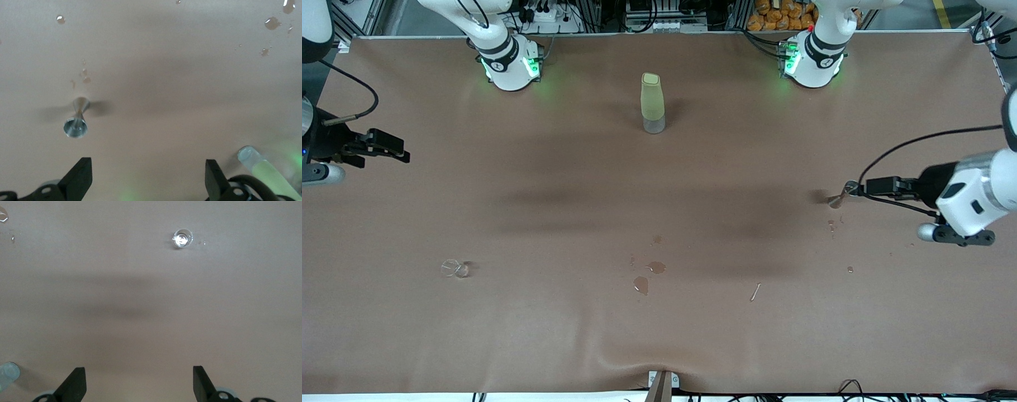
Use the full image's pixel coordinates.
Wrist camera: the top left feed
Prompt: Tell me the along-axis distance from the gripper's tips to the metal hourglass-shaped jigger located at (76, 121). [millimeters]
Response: Estimated 233mm.

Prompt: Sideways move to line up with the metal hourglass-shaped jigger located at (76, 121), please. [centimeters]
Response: It's 16.6cm to the left.

